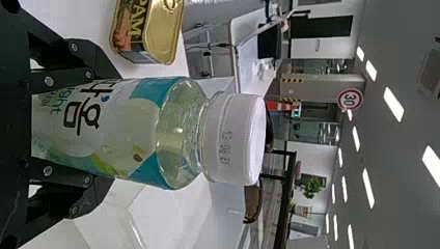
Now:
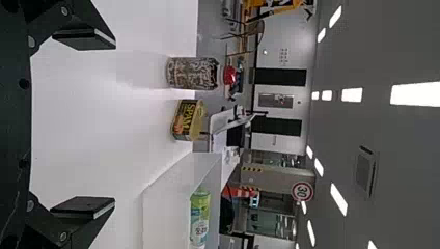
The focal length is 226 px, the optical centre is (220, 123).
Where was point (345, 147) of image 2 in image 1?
[410, 42]
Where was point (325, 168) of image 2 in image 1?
[378, 71]
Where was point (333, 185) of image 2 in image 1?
[388, 89]
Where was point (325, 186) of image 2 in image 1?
[377, 91]
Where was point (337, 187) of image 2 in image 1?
[393, 91]
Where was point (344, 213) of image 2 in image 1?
[398, 118]
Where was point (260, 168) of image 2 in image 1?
[301, 78]
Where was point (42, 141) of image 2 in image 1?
out of view
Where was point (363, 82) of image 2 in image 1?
out of view
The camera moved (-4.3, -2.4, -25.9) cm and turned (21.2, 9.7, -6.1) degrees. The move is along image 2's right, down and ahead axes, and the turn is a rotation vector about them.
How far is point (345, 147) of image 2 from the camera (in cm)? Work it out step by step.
In image 1: (410, 42)
Lens distortion: small
With the camera's turn undone = (410, 42) rotated by (-21.2, -9.7, 6.1) degrees = (348, 148)
Shift in x = 348 - 345 = 3 px, too small to triangulate
Depth ≈ 504.5 cm
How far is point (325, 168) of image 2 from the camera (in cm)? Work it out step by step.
In image 1: (378, 71)
Lens distortion: small
With the camera's turn undone = (378, 71) rotated by (-21.2, -9.7, 6.1) degrees = (326, 170)
Shift in y = 170 - 168 = 2 px, too small to triangulate
Depth ≈ 642.4 cm
